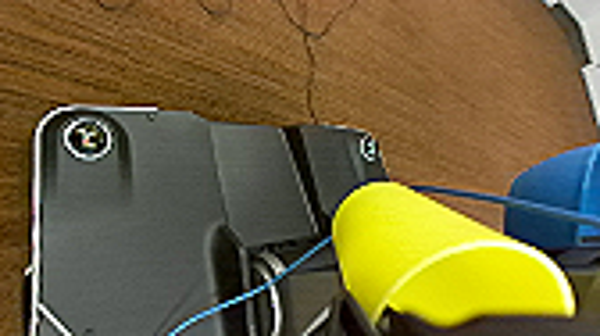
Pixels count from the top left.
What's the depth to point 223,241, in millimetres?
Approx. 460 mm.

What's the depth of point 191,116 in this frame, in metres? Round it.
Approx. 0.52 m.

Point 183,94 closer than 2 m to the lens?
Yes.

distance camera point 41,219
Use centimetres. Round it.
Approx. 38 cm.

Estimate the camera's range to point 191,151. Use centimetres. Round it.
Approx. 49 cm.

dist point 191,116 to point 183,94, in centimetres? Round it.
Approx. 25 cm.

